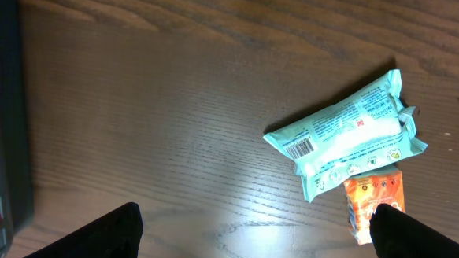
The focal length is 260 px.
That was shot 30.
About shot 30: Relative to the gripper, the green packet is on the right.
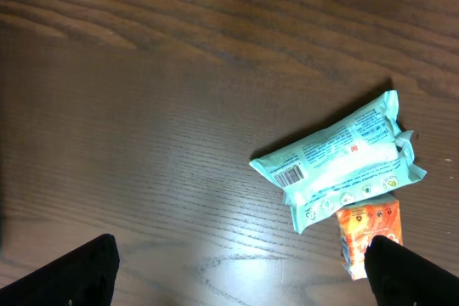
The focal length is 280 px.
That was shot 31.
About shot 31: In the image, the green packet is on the right.
